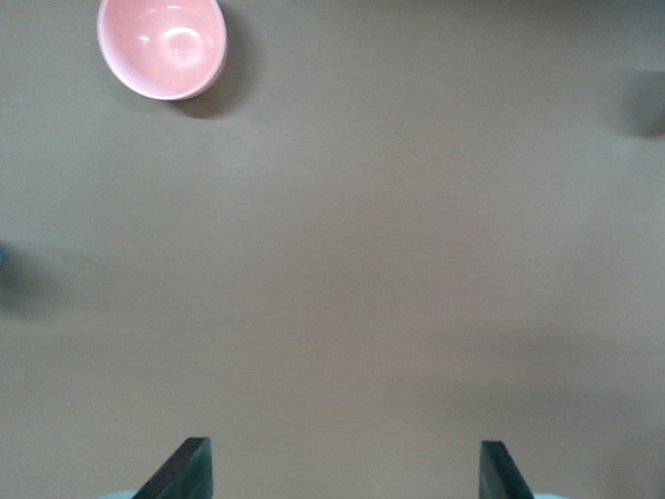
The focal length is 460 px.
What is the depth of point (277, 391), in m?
0.616
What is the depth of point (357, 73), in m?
0.547
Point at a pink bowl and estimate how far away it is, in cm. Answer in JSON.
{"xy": [159, 46], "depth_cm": 53.1}
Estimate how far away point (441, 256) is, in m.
0.585
